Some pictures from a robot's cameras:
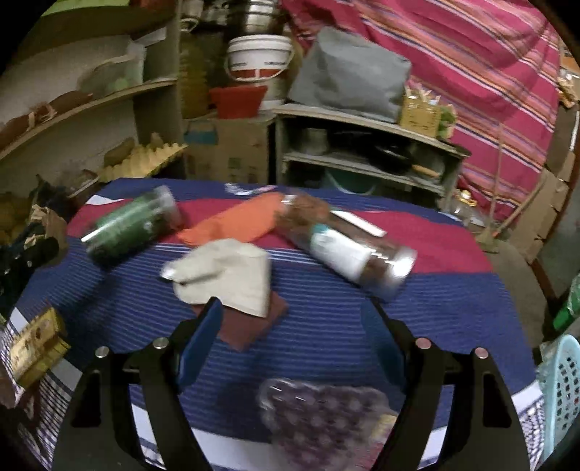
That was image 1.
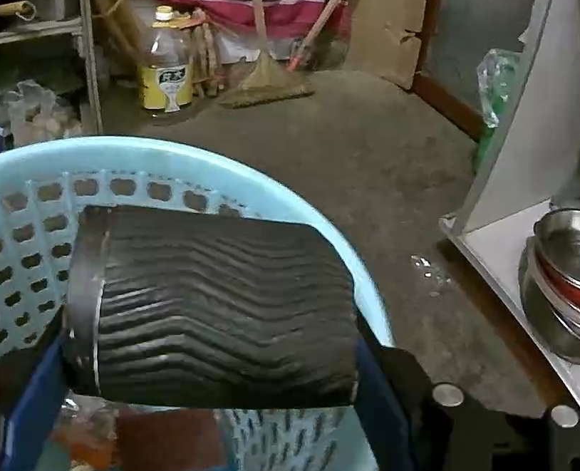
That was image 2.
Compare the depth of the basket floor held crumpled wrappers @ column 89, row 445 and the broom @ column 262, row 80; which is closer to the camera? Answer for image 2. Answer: The basket floor held crumpled wrappers
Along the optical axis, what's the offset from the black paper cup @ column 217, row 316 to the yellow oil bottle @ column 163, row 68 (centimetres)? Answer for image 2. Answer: 99.8 centimetres
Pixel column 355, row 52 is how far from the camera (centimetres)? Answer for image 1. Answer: 59.1 centimetres
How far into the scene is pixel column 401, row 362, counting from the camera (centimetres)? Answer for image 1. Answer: 6.5 centimetres
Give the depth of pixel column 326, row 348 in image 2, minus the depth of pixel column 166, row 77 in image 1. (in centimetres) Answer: -44.7 centimetres
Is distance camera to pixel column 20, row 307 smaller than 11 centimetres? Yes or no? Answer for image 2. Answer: No
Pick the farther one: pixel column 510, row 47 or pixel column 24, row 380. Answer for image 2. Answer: Pixel column 510, row 47
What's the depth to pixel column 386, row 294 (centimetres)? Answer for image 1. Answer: 17.7 centimetres
